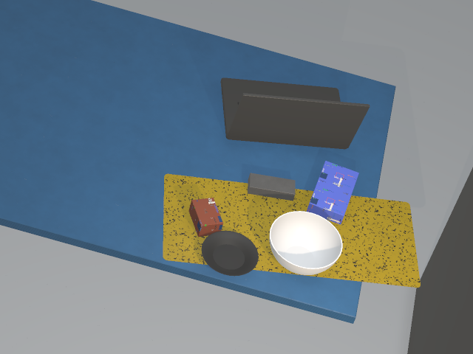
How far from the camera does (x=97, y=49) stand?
13.621 ft

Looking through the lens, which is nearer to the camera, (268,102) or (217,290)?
(268,102)

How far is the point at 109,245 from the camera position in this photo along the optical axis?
12.082 feet

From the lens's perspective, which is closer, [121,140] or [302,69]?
[121,140]

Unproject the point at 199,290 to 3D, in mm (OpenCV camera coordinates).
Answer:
(-120, 364, 4727)

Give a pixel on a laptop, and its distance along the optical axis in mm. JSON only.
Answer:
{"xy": [289, 113], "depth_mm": 3912}

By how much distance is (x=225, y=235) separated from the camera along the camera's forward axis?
3.761m

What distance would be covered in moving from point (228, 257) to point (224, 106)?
1.753 feet

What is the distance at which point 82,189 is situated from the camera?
3.789 meters

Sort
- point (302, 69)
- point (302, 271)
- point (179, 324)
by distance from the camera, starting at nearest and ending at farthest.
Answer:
1. point (302, 271)
2. point (302, 69)
3. point (179, 324)

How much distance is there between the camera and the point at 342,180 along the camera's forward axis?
394.4cm

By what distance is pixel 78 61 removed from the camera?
410.3 centimetres

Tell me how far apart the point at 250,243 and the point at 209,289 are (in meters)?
1.009

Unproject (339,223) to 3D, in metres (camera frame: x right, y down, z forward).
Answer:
(0.272, 0.122, 3.881)

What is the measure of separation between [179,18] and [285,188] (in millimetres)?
1837

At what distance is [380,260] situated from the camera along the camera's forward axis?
150.70 inches

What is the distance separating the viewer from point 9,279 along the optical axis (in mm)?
4605

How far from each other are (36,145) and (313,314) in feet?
4.242
